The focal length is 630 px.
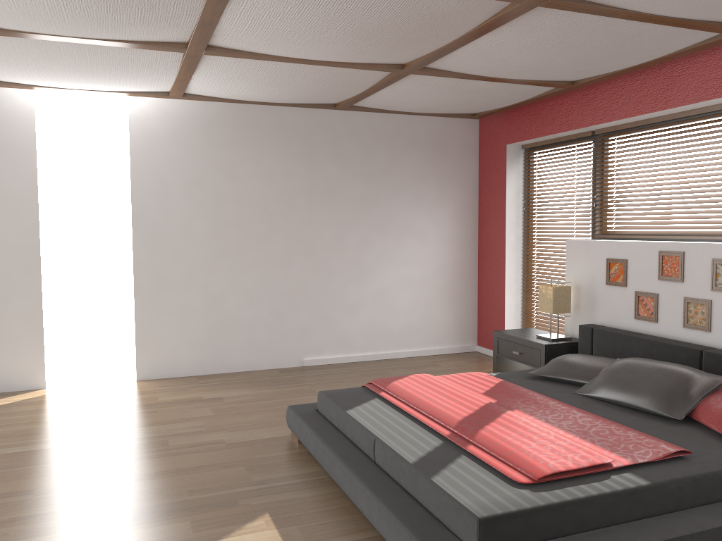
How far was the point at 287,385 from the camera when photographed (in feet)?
17.1

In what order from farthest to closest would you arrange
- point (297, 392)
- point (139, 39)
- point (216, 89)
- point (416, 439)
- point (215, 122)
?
point (215, 122) → point (297, 392) → point (216, 89) → point (139, 39) → point (416, 439)

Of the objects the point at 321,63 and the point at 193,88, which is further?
the point at 193,88

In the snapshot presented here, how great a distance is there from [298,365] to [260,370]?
0.37m

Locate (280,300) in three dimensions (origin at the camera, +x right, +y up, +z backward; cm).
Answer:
(-75, -28, -581)

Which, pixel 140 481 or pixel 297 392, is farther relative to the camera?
pixel 297 392

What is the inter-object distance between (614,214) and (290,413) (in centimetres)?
307

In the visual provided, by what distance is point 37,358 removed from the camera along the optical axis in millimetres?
5103

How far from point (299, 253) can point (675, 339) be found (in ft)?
10.6

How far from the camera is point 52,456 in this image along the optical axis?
11.8 feet

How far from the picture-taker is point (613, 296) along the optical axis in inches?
183

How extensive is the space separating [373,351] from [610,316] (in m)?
2.36

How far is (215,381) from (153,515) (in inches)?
99.5

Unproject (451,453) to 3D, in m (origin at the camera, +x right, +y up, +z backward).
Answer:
(0.40, -0.81, -2.76)

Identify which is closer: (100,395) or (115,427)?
(115,427)

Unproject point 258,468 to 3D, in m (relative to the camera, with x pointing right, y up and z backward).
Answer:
(-0.56, -1.08, -3.41)

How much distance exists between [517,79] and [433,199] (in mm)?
1978

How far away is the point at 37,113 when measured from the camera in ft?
16.9

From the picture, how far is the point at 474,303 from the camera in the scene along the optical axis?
6574 mm

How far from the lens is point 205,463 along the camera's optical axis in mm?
3474

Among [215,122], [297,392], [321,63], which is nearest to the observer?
[321,63]

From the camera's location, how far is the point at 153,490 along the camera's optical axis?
10.2 ft

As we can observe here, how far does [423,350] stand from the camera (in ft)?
20.9
